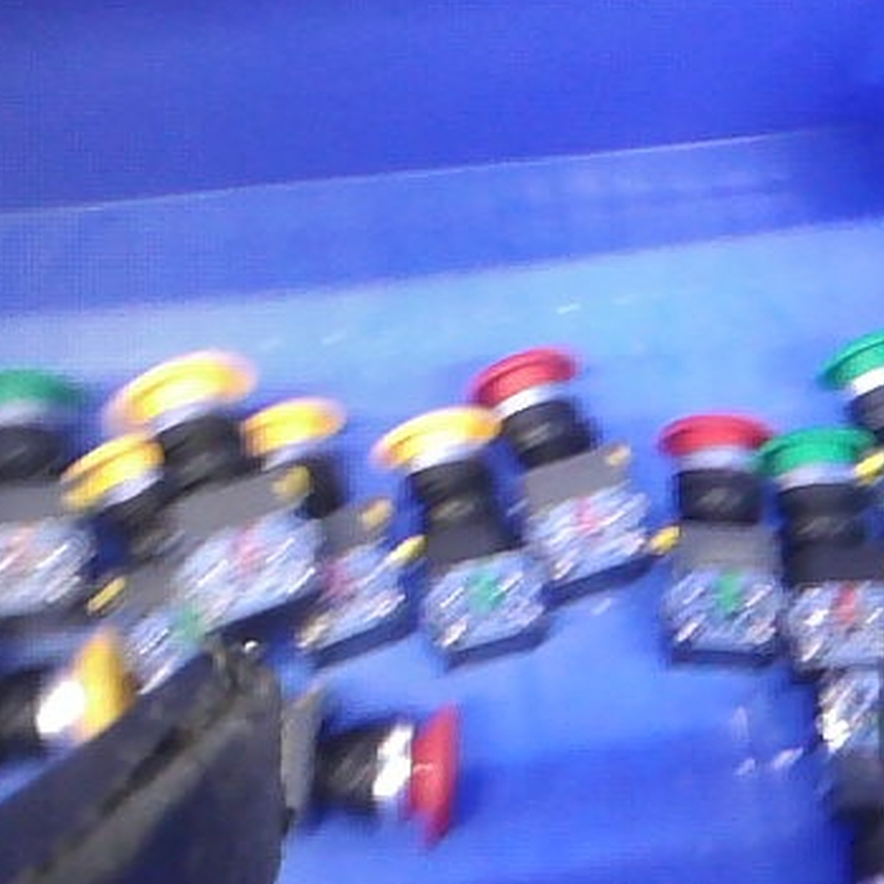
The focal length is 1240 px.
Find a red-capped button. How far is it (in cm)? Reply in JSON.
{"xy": [533, 368], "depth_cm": 39.7}
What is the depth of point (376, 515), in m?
0.374
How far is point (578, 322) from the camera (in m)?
0.441
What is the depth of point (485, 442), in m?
0.392
